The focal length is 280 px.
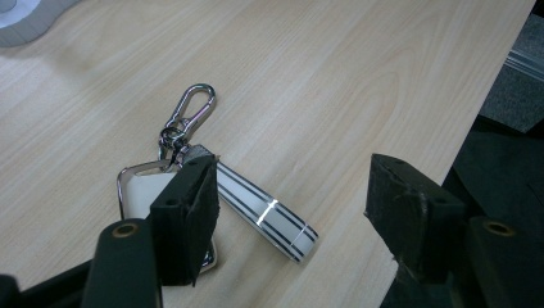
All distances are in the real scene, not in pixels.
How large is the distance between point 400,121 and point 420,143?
0.019 metres

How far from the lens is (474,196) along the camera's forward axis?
0.877 ft

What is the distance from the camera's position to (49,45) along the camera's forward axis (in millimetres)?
206

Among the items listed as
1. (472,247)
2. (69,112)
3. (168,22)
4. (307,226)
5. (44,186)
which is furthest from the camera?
(168,22)

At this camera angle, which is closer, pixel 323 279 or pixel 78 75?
pixel 323 279

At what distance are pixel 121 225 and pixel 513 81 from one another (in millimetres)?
1268

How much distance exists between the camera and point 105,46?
0.207 meters

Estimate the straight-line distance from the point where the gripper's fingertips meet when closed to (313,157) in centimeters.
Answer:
6.5

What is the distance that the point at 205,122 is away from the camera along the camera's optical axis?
18.4cm

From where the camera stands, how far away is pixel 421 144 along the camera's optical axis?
0.595ft

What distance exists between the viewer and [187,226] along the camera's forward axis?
0.228ft

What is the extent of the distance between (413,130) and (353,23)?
0.101m

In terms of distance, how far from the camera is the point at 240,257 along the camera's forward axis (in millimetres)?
151

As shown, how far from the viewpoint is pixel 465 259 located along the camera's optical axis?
6.5 centimetres

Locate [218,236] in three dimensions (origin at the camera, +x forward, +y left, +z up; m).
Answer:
(0.155, 0.030, -0.046)

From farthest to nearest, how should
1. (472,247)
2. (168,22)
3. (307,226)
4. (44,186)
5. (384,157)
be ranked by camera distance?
(168,22)
(44,186)
(307,226)
(384,157)
(472,247)

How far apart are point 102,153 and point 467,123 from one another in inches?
9.48

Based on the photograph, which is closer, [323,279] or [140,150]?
[323,279]

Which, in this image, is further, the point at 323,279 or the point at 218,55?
the point at 218,55

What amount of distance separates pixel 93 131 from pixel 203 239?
0.142 metres

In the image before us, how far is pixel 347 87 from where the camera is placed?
0.198m

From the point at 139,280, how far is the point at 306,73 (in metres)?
0.178

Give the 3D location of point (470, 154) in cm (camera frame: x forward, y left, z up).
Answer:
(28.6, -20.5, 0.0)

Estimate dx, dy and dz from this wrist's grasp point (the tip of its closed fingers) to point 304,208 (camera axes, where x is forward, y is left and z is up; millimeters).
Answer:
(49, -9, -24)

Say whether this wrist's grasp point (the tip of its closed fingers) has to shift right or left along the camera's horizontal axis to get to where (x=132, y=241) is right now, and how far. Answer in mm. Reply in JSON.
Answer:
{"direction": "left", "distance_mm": 41}

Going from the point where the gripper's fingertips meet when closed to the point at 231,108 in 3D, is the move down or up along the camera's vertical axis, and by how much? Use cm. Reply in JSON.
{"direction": "up", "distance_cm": 3.8}

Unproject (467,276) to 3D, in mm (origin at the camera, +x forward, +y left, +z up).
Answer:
(63, -45, -28)
